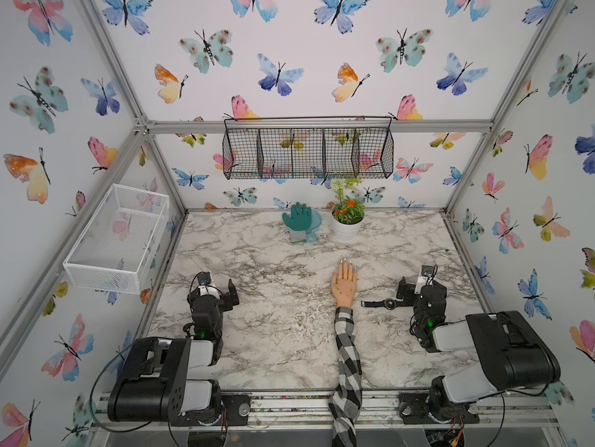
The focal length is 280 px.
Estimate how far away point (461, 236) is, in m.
1.202
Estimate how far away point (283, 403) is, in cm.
77.3
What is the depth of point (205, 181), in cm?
115.9
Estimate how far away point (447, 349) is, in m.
0.650
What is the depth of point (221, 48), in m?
0.796
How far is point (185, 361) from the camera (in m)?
0.477
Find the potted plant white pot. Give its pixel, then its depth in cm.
(347, 216), 102.7 cm
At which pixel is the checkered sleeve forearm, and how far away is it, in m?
(345, 401), 0.706 m
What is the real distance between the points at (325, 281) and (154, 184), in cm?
74.1
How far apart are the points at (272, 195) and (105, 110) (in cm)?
62.8
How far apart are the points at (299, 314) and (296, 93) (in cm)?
71.5
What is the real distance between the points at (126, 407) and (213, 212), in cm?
91.5
